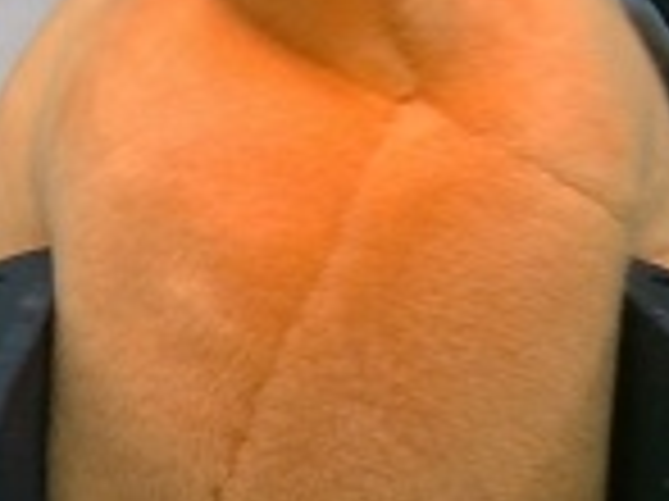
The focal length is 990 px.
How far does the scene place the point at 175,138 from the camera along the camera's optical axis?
8.1 cm

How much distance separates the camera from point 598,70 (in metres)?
0.086

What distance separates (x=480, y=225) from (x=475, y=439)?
1.7cm

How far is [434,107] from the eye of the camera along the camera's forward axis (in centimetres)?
8.1

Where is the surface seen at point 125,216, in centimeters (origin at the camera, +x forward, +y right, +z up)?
(8.0, -1.7, 0.3)

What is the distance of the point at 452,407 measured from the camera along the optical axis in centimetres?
7.9

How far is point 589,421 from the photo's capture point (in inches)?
3.33

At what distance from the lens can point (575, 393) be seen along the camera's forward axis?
0.272 feet

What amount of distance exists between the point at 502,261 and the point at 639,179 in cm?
1.8

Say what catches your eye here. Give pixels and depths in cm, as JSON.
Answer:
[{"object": "plush", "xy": [339, 275], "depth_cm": 7.7}]

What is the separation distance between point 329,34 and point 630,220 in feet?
0.102

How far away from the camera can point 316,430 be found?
77 mm

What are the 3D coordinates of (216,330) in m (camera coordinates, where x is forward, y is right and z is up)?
(0.077, -0.009, -0.006)

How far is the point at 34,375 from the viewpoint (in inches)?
3.03

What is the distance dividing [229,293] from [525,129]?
2.7 centimetres
